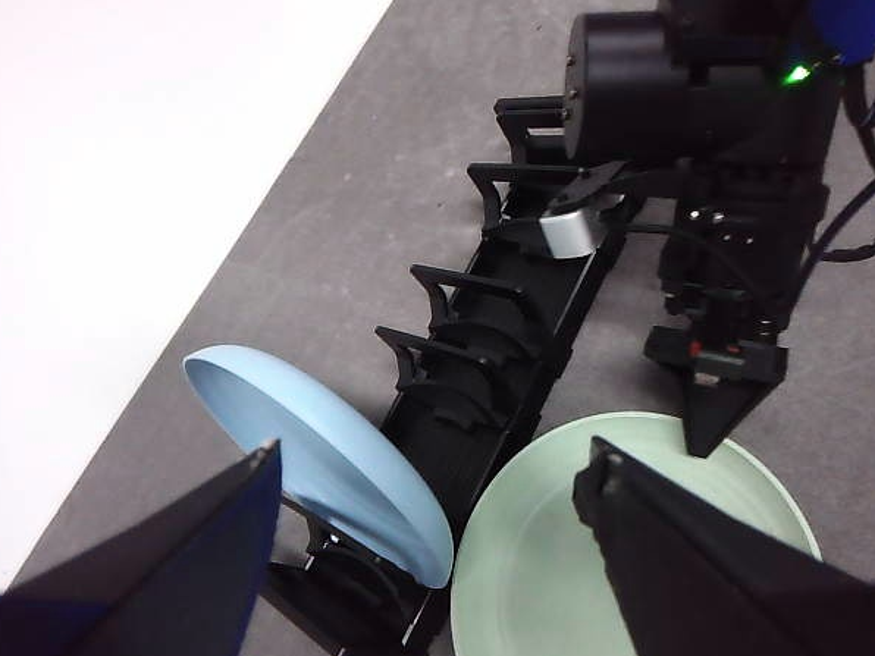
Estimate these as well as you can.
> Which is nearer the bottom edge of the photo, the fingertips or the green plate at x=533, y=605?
the green plate at x=533, y=605
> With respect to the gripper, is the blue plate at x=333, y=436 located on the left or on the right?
left
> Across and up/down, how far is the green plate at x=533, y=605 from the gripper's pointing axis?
right by 6.0 centimeters; down by 22.9 centimeters
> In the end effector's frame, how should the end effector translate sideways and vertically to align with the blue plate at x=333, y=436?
left by 4.8 centimeters; down by 8.8 centimeters
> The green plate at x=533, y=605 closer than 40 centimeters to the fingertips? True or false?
true
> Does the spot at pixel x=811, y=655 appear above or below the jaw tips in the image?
below
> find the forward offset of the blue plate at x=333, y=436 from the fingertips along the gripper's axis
~16.2 centimeters
